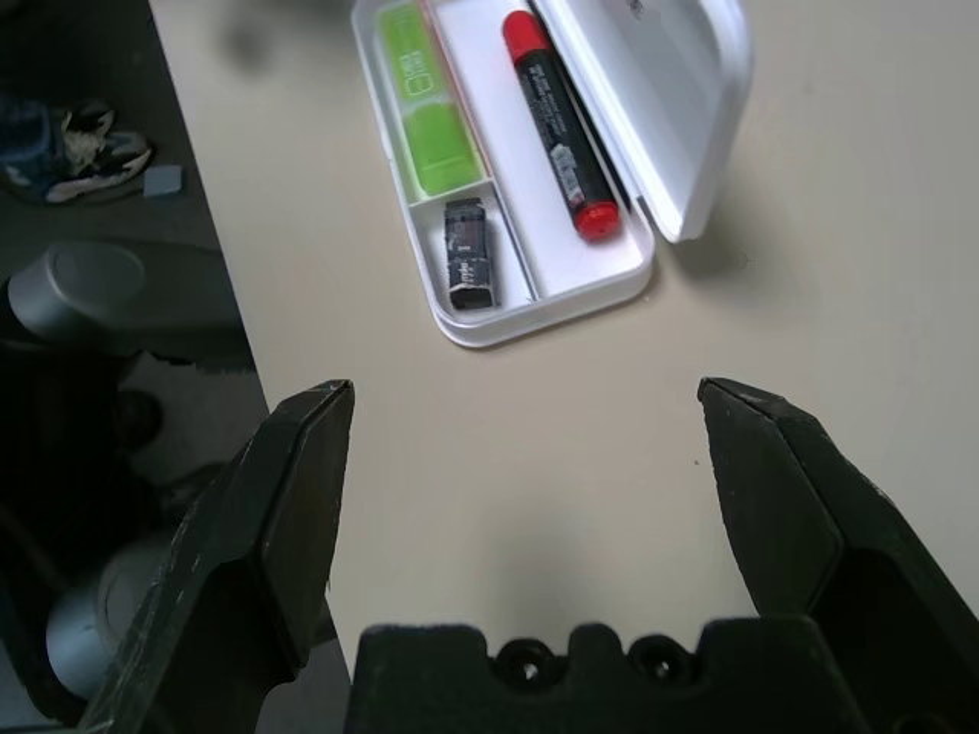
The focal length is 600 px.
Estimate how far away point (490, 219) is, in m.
0.24
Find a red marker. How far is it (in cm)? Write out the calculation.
Location: (589, 199)
Edge pixels: (538, 132), (577, 117)
Apparent span = √((577 − 538)² + (132 − 117)²) = 42 px
Real span ≈ 1.7 cm
Distance = focal length × real span ÷ apparent span = 600 × 1.7 ÷ 42 = 24.3 cm
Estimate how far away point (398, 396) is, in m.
0.23
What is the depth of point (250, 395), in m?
1.09
